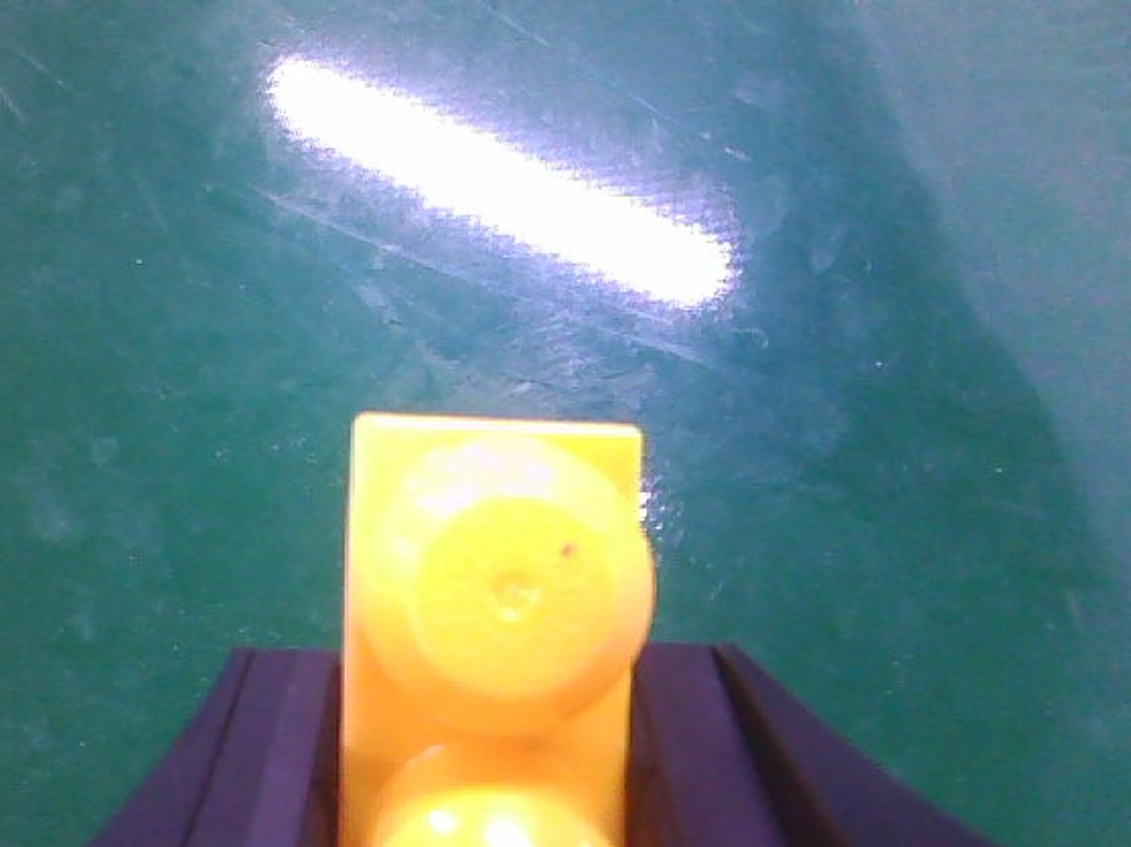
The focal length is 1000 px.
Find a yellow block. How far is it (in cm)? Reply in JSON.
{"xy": [497, 552], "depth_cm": 9.0}
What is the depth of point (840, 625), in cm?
30.4
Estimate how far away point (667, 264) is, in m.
0.34
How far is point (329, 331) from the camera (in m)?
0.32
